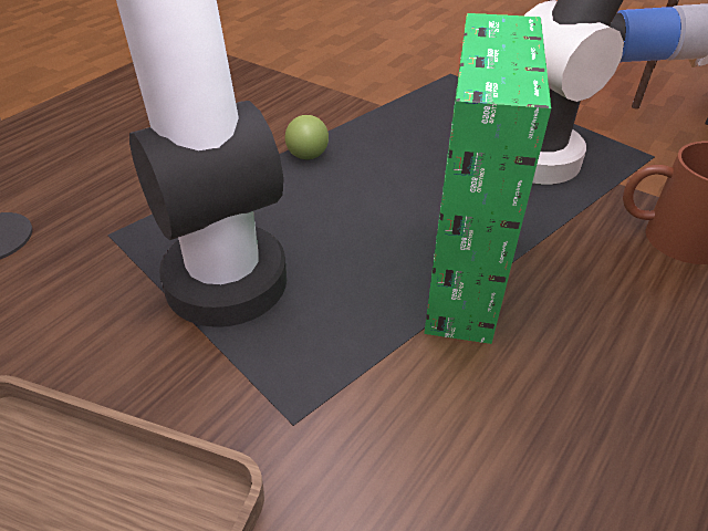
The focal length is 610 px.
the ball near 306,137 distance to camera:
30.0 in.
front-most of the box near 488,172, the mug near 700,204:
The box.
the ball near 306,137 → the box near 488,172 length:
14.1 in.
